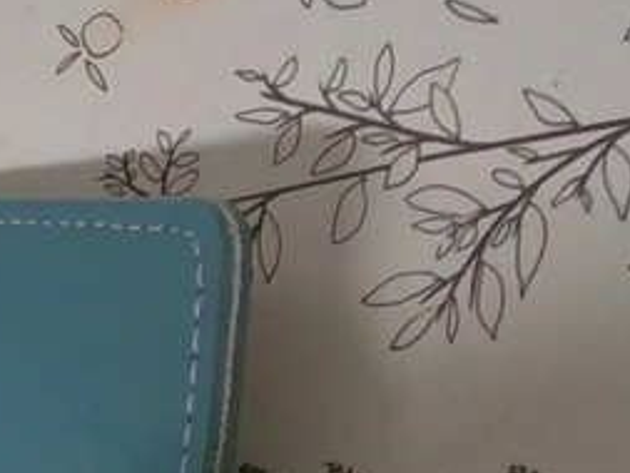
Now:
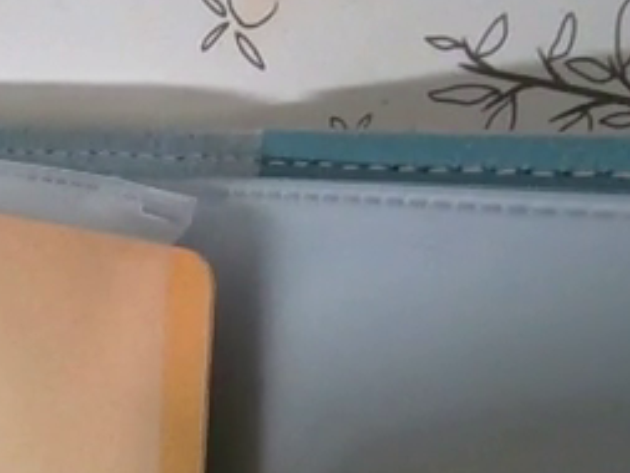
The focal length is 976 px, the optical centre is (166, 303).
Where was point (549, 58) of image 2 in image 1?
[326, 90]
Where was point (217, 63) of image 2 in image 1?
[69, 84]
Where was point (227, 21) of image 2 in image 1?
[79, 50]
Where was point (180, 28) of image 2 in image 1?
[39, 55]
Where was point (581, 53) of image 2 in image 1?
[349, 88]
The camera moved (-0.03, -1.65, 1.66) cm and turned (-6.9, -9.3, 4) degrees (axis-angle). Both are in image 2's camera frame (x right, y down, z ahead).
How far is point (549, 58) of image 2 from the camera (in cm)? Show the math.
Match in image 1: (326, 90)
Lens distortion: small
With the camera's turn undone = (326, 90) rotated by (6.9, 9.3, -4) degrees = (483, -66)
Shift in y = -66 - 58 = -124 px
Pixels from centre = -66 - 303 = -369 px
Depth = (focal length × move down - pixels from centre × move ahead) / shift = (976 × (-1.65) - (-369) × 1.66) / (-124) = (-1610.4 - (-612.54)) / (-124) = -997.86 / (-124) = 8.0 cm
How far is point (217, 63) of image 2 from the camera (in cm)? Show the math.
Match in image 1: (69, 84)
Lens distortion: small
With the camera's turn undone = (69, 84) rotated by (6.9, 9.3, -4) degrees = (208, -40)
Shift in y = -40 - 63 = -103 px
Pixels from centre = -40 - 303 = -343 px
Depth = (focal length × move down - pixels from centre × move ahead) / shift = (976 × (-1.65) - (-343) × 1.66) / (-103) = (-1610.4 - (-569.38)) / (-103) = -1041.02 / (-103) = 10.1 cm
